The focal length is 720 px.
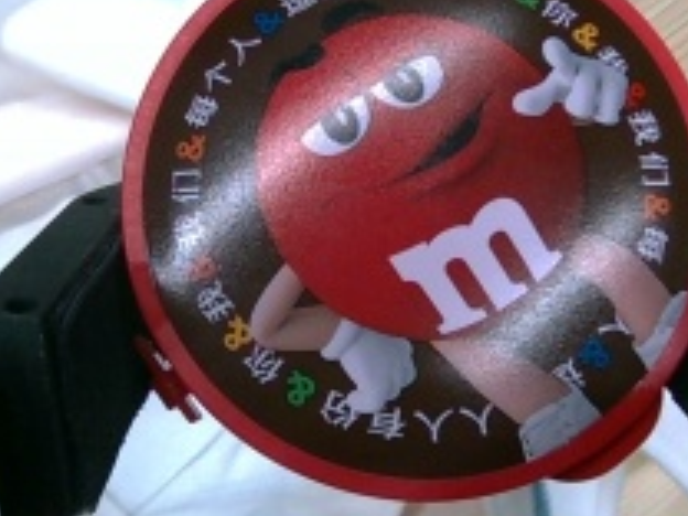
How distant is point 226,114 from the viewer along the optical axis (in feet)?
0.275

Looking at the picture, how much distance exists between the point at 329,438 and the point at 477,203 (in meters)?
0.032

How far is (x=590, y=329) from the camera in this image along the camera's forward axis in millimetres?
82

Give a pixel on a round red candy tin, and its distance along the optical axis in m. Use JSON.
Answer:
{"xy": [415, 206], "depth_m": 0.083}

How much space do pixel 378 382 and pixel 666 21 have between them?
0.908 ft

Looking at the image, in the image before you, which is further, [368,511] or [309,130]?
[368,511]

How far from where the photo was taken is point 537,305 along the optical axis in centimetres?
8.2

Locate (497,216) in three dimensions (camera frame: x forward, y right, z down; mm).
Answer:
(83, 18, -5)

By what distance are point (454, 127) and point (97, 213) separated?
4.6 centimetres

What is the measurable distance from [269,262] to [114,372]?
0.86 inches

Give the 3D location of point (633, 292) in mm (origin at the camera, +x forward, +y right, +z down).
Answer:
(82, 33, 4)

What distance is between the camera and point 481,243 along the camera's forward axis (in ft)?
0.272

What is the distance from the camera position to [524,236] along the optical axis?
0.083m

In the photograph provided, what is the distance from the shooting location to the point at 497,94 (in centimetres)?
8.4

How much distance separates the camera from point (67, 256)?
0.264 ft

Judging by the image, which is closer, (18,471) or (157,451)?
(18,471)

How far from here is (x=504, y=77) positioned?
3.30 inches
